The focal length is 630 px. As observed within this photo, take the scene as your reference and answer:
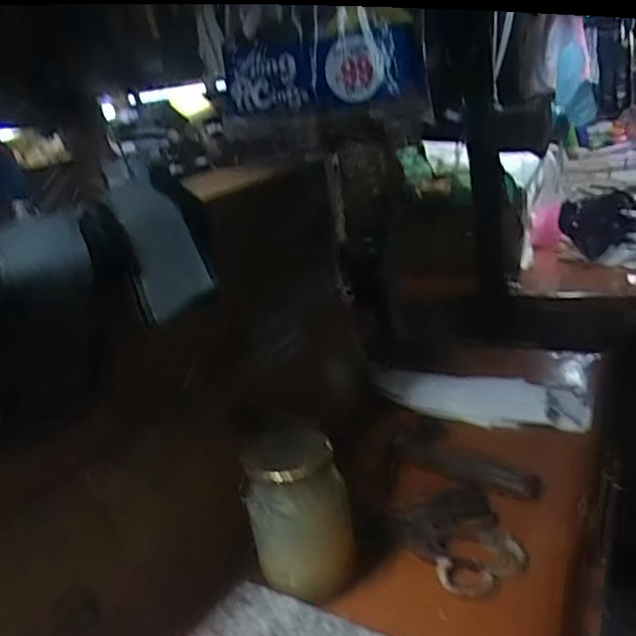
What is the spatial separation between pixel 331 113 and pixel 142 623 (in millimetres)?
597

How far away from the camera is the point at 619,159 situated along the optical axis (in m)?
2.245

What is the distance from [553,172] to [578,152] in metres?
0.611

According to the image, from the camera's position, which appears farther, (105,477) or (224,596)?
(224,596)

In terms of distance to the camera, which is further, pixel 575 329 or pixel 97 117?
pixel 97 117

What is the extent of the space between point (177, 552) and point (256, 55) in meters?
0.609

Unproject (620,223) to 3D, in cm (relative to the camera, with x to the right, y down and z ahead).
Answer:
(76.6, -23.8, 159.1)

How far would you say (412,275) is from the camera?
1358 mm

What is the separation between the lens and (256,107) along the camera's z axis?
2.830ft

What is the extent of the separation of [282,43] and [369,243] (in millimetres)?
287

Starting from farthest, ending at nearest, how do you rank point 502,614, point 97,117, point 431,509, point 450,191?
point 97,117 > point 450,191 > point 431,509 > point 502,614

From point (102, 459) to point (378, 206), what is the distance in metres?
0.535

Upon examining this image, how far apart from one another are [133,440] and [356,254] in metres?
0.515

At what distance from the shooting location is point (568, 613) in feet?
1.576

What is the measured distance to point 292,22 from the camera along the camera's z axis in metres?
0.774

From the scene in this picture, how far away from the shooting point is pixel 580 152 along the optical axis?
230.8cm

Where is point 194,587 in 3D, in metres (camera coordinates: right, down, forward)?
(-0.098, 0.213, 0.499)

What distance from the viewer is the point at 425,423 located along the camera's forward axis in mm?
726

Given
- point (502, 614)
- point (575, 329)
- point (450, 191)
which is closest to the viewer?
point (502, 614)

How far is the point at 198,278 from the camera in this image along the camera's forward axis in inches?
17.99

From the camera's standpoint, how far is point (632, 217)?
64.85 inches

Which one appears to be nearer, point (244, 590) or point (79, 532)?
point (79, 532)

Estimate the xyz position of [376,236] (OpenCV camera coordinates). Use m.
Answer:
(0.083, -0.117, 0.897)
